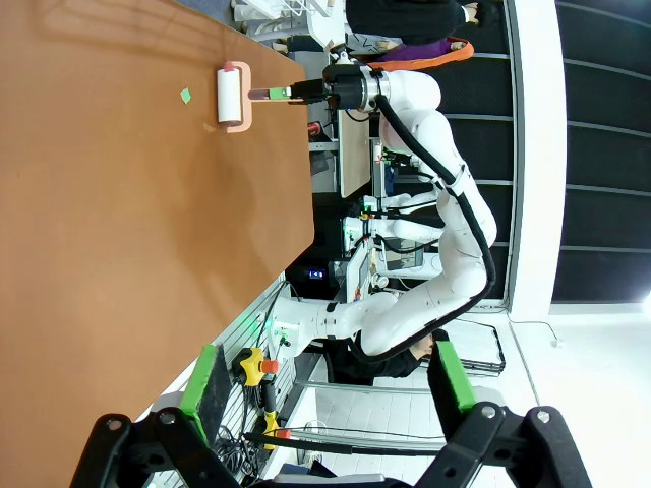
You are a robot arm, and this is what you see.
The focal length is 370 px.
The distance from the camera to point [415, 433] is 2.17 m.
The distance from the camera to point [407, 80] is 0.67 m.
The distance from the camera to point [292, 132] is 1.04 m.
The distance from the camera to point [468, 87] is 2.81 m.
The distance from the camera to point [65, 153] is 0.32 m.
